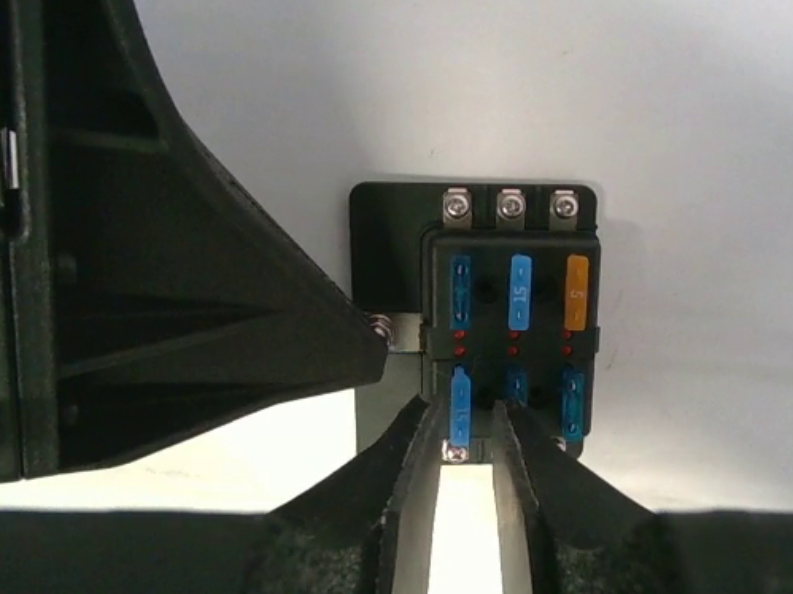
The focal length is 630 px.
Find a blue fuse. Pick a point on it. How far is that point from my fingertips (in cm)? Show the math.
Where the fingertips would meet: at (454, 410), depth ≈ 14.9 cm
Blue fuse: at (522, 270), depth ≈ 17.2 cm
Forward = object depth - fingertip depth = 17.2 - 14.9 = 2.3 cm
Right of the fingertips ≈ 1.8 cm
Down from the fingertips ≈ -3.5 cm
Total distance = √(forward² + right² + down²) = √(2.3² + 1.8² + (-3.5)²) = 4.6 cm
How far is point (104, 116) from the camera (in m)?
0.097
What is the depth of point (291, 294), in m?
0.136
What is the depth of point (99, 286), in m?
0.108
